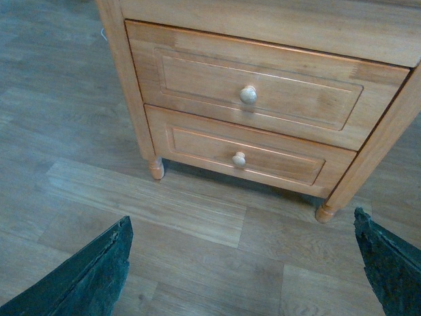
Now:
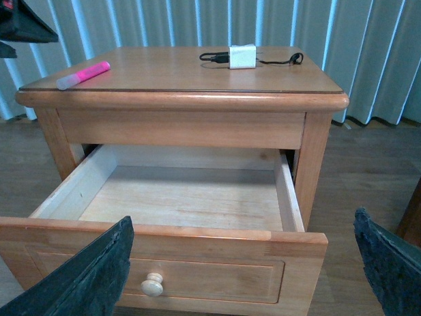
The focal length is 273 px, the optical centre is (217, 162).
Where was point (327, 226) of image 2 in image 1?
[383, 162]
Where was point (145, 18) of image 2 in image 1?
out of view
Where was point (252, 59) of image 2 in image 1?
out of view
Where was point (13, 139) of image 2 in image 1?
[59, 12]
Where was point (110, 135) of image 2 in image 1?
[175, 13]
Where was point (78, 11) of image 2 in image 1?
out of view
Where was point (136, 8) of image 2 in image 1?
out of view
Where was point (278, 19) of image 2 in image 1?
out of view
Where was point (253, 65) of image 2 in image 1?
out of view
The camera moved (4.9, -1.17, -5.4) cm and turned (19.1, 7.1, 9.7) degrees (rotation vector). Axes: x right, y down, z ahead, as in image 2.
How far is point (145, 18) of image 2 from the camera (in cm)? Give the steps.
Match in image 1: out of view, so can't triangulate
Depth: about 134.1 cm
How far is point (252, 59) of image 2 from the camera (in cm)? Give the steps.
Match in image 1: out of view, so can't triangulate
Depth: about 49.5 cm
